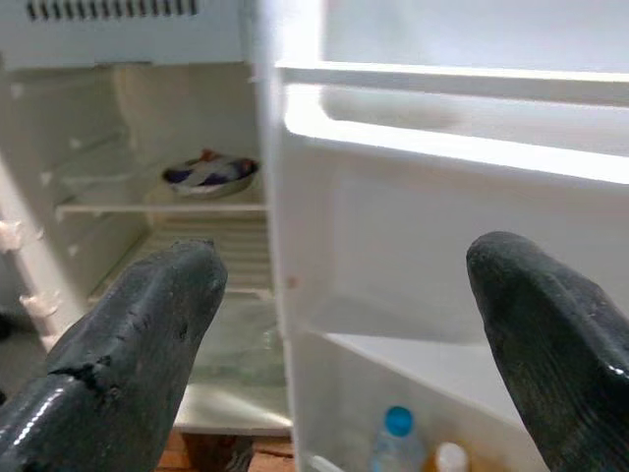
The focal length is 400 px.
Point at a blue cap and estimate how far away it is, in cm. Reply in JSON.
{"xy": [398, 418], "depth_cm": 43.7}
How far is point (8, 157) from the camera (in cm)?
53.7
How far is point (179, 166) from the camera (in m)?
0.678
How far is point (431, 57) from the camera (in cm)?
28.7
